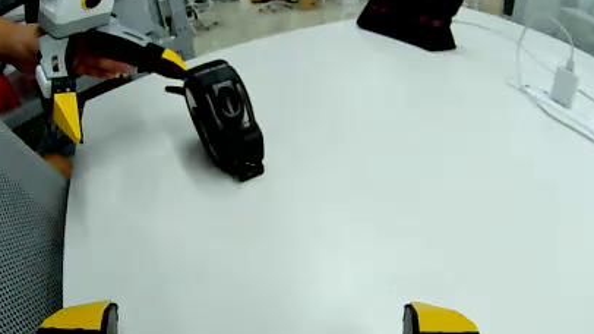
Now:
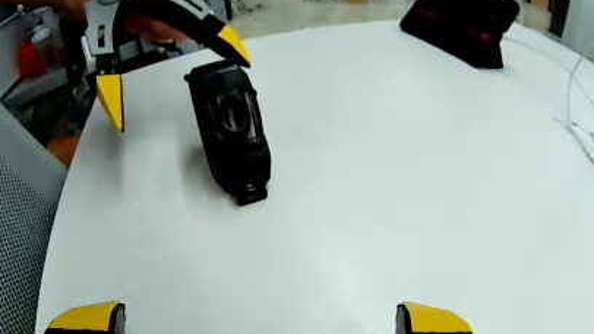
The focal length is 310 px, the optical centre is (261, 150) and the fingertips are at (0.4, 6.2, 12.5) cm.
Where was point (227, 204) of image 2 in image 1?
[230, 182]
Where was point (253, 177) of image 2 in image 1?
[250, 157]
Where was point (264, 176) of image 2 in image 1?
[259, 155]
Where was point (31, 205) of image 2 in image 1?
[38, 216]
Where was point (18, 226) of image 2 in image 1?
[26, 236]
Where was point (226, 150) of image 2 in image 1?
[224, 134]
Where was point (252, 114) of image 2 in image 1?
[245, 102]
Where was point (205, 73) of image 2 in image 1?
[198, 72]
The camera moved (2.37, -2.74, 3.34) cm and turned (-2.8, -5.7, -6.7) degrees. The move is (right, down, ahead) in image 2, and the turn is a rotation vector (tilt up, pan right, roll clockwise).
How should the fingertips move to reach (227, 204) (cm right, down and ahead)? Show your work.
Match in image 1: (230, 182)
Lens distortion: small
With the camera's turn undone = (230, 182) rotated by (2.8, 5.7, 6.7) degrees = (258, 165)
Shift in y = 165 - 204 = -39 px
Pixels from centre = 165 - 150 = 15 px
Depth = (focal length × move down - pixels from centre × move ahead) / shift = (310 × (-2.74) - 15 × 3.34) / (-39) = (-849.4 - 50.1) / (-39) = -899.5 / (-39) = 23.1 cm
Right of the camera = (x - centre x) × depth / focal length = (227 - 261) × 23.1 / 310 = -2.5 cm
Down from the camera = (y - centre y) × depth / focal length = (204 - 150) × 23.1 / 310 = 4.0 cm
From the fingertips = (right, down, depth) - fingertips = (-2.5, 4.0, 23.1) - (0.4, 6.2, 12.5) = (-2.9, -2.2, 10.6) cm
Is that point where the fingertips would close? no
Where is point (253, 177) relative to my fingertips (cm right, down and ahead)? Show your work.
Match in image 1: (250, 157)
Lens distortion: small
With the camera's turn undone = (250, 157) rotated by (2.8, 5.7, 6.7) degrees = (281, 142)
Shift in y = 142 - 177 = -35 px
Pixels from centre = 142 - 150 = -8 px
Depth = (focal length × move down - pixels from centre × move ahead) / shift = (310 × (-2.74) - (-8) × 3.34) / (-35) = (-849.4 - (-26.72)) / (-35) = -822.68 / (-35) = 23.5 cm
Right of the camera = (x - centre x) × depth / focal length = (253 - 261) × 23.5 / 310 = -0.6 cm
Down from the camera = (y - centre y) × depth / focal length = (177 - 150) × 23.5 / 310 = 2.0 cm
From the fingertips = (right, down, depth) - fingertips = (-0.6, 2.0, 23.5) - (0.4, 6.2, 12.5) = (-1.0, -4.2, 11.0) cm
Is that point where the fingertips would close? no
